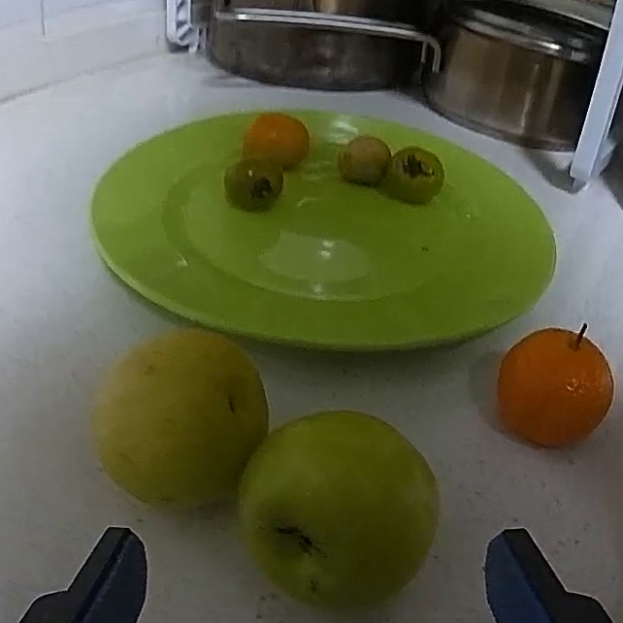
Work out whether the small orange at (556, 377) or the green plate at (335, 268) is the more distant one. The green plate.
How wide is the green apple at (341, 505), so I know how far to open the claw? 4.7 centimetres.
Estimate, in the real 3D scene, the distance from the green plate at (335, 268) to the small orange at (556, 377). 11.2 centimetres.
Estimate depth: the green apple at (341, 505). 12.7 centimetres.
